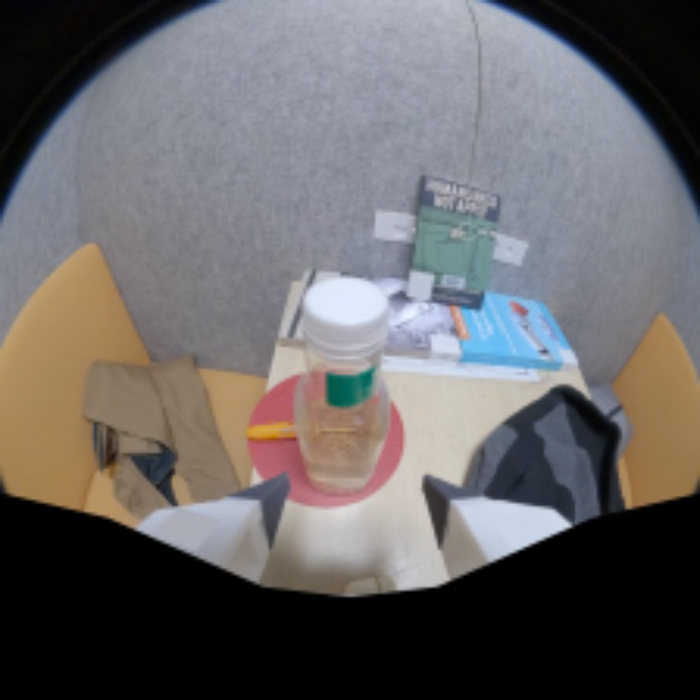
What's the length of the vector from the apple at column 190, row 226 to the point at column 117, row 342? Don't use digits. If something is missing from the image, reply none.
none
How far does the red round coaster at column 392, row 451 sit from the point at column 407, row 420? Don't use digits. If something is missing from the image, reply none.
Five centimetres
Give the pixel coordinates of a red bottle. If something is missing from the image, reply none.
none
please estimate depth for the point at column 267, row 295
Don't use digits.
Fifty-four centimetres
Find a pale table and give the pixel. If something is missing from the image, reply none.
column 470, row 414
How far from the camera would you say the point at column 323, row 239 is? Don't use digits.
Forty-five centimetres
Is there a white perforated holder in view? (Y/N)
N
